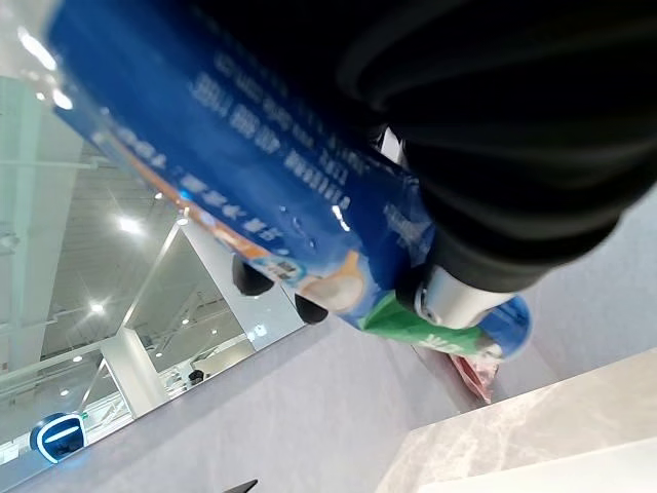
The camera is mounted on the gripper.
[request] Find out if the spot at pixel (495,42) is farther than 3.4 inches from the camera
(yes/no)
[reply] No.
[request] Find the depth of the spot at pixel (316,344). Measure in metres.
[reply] Relative to the camera, the spot at pixel (316,344) sits at a depth of 0.600 metres.
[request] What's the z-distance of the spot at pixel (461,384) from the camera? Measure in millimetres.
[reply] The spot at pixel (461,384) has a depth from the camera of 812 millimetres.
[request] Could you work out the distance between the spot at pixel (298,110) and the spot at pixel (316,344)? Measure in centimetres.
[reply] Straight-line distance, the spot at pixel (298,110) to the spot at pixel (316,344): 55.5 centimetres.
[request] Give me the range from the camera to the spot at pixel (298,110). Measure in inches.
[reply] The spot at pixel (298,110) sits 3.1 inches from the camera.
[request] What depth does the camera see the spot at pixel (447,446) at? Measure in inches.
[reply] The camera sees the spot at pixel (447,446) at a depth of 21.0 inches.
